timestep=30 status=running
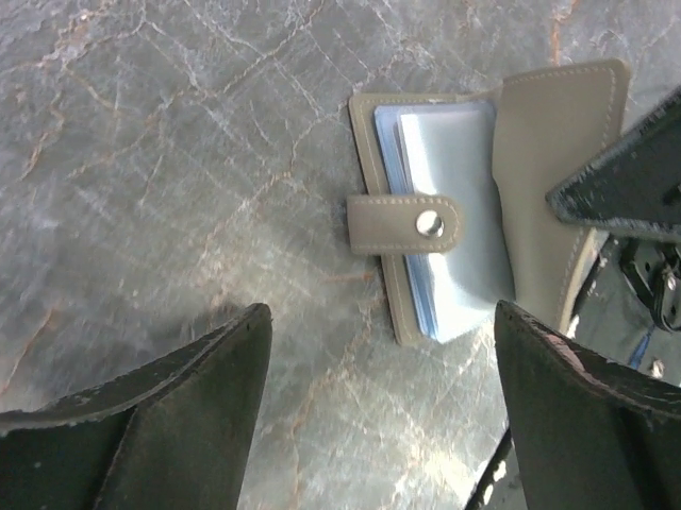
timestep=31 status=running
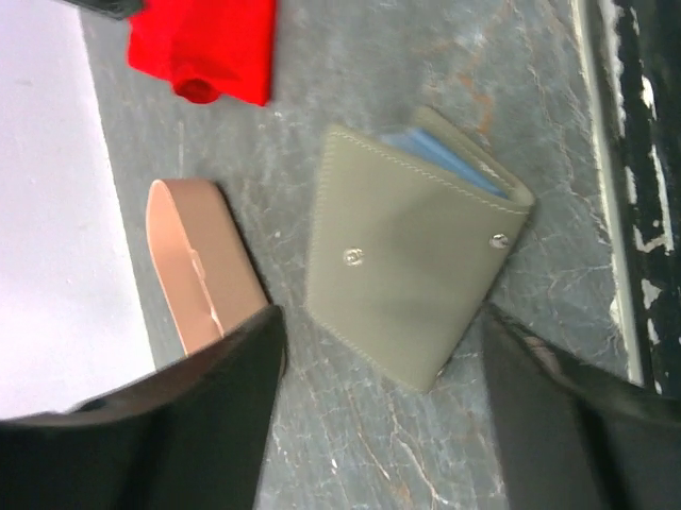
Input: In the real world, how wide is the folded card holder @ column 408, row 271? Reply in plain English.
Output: 83 mm or so.
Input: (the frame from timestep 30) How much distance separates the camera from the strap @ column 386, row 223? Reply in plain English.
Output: 167 mm.
